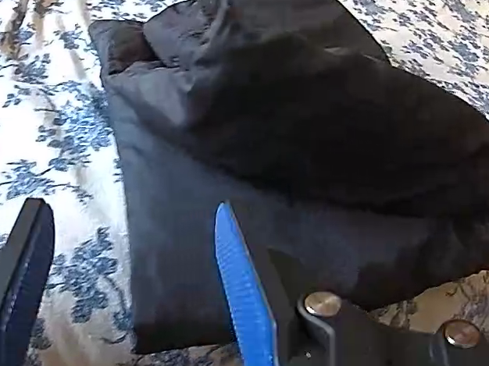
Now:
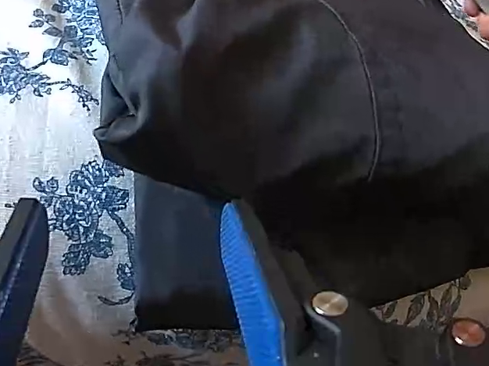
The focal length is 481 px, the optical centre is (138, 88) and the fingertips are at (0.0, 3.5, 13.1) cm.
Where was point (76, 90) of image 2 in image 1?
[74, 190]
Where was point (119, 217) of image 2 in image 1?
[112, 278]
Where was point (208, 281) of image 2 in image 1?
[198, 309]
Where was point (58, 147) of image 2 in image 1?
[64, 232]
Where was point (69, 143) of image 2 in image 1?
[71, 229]
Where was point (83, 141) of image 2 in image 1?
[82, 226]
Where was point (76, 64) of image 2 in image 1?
[74, 168]
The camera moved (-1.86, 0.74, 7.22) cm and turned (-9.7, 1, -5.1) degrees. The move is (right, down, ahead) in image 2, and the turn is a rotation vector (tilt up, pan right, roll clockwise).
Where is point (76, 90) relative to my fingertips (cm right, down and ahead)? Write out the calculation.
In image 1: (74, 190)
Lens distortion: too large to triangulate
Depth by eye: about 22.1 cm
Right of the camera = (x - centre x) * depth / focal length = (76 - 138) * 22.1 / 481 = -2.8 cm
Down from the camera = (y - centre y) * depth / focal length = (90 - 88) * 22.1 / 481 = 0.1 cm
Offset = (right, down, depth) - fingertips = (-2.8, 0.1, 22.1) - (0.0, 3.5, 13.1) = (-2.8, -3.4, 9.0) cm
Between the fingers? no
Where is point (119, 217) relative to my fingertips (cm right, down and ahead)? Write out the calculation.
In image 1: (112, 278)
Lens distortion: too large to triangulate
Depth by eye: about 18.2 cm
Right of the camera = (x - centre x) * depth / focal length = (119 - 138) * 18.2 / 481 = -0.7 cm
Down from the camera = (y - centre y) * depth / focal length = (217 - 88) * 18.2 / 481 = 4.9 cm
Offset = (right, down, depth) - fingertips = (-0.7, 4.9, 18.2) - (0.0, 3.5, 13.1) = (-0.7, 1.4, 5.1) cm
Between the fingers? no
